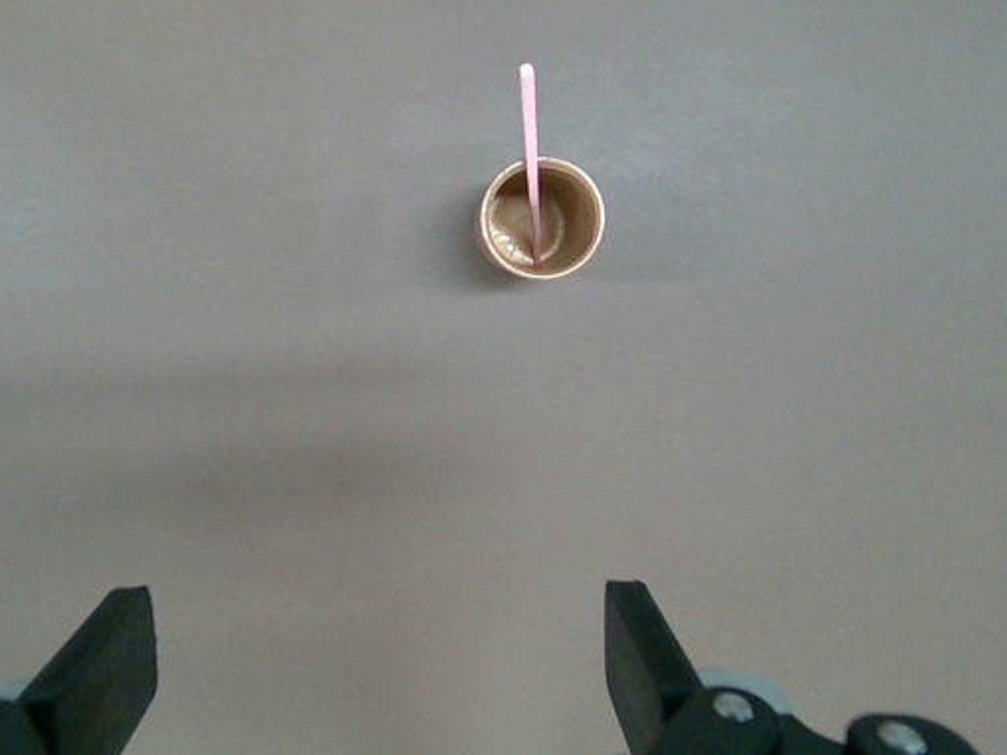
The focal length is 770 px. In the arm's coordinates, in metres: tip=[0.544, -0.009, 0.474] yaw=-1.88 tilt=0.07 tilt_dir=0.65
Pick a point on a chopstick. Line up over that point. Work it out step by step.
Chopstick: at (530, 159)
Going straight down, the gripper lands at: (444, 344)
Error right in the image ≈ 0.061 m
Error up in the image ≈ 0.136 m
Image right, in the arm's axes = (cos(yaw), sin(yaw)) = (cos(-1.88), sin(-1.88)) = (-0.304, -0.953)
Image up, in the arm's axes = (-sin(yaw), cos(yaw)) = (0.953, -0.304)
Move = error right · image right + error up · image up = 0.061 · (-0.304, -0.953) + 0.136 · (0.953, -0.304) = (0.111, -0.099) m
Goal = tip + move = (0.544, -0.009) + (0.111, -0.099) = (0.655, -0.108) m
Distance to move = √(0.111² + (-0.099)²) = 0.149 m
Lined up before the move (within 0.02 m)? 0.149 ≥ 0.02, so no
